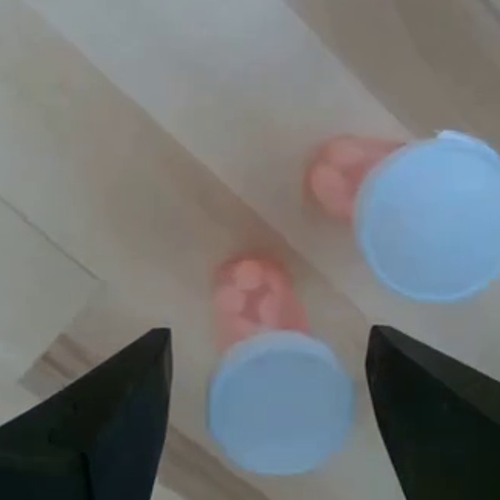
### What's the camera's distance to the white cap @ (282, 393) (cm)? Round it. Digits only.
9

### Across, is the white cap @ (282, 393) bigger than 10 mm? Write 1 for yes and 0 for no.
1

